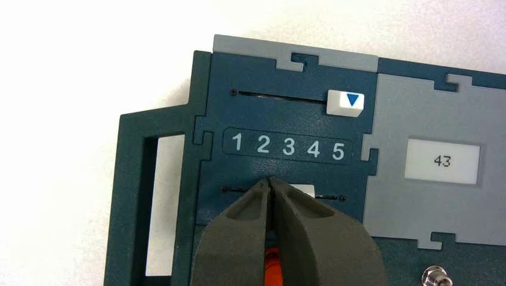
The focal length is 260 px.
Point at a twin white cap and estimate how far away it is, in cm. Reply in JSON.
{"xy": [345, 103], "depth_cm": 13.7}
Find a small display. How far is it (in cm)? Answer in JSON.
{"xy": [443, 161], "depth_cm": 16.0}
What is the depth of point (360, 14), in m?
0.241
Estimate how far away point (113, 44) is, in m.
0.223
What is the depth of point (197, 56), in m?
0.146
